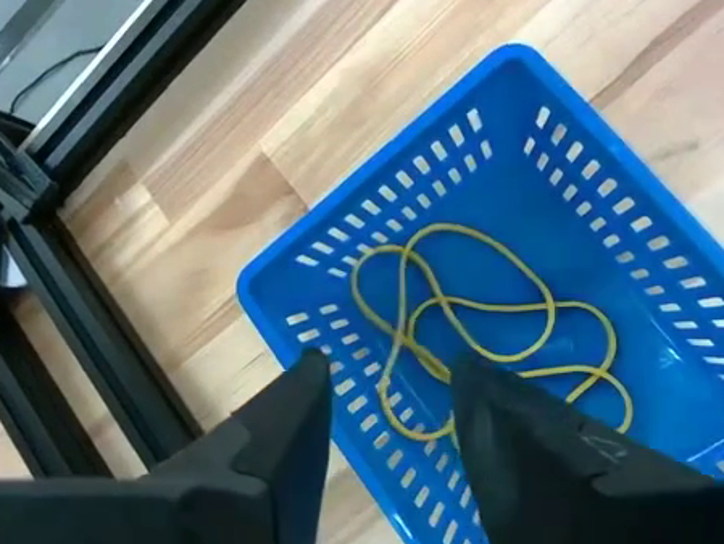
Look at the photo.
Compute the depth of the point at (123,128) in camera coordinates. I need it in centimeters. 24.3 centimeters
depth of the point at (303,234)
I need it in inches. 6.4 inches
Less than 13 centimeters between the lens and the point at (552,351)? no
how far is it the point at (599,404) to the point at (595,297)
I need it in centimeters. 3.7 centimeters
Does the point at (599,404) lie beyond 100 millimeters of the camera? yes
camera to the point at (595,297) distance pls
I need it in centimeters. 18.7 centimeters
